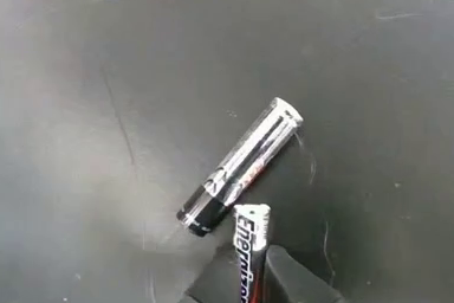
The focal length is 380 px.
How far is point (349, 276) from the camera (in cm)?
9.8
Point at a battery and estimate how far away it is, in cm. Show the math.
Position in the image: (201, 214)
Endpoints: (188, 229), (292, 107)
Span in pixels = √((292 - 188)² + (229 - 107)²) = 160 px
Physical span ≈ 4.1 cm
Distance = focal length · physical span / span in pixels = 380 · 4.1 / 160 = 9.7 cm
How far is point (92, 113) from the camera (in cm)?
10.3
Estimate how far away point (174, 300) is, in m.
0.104
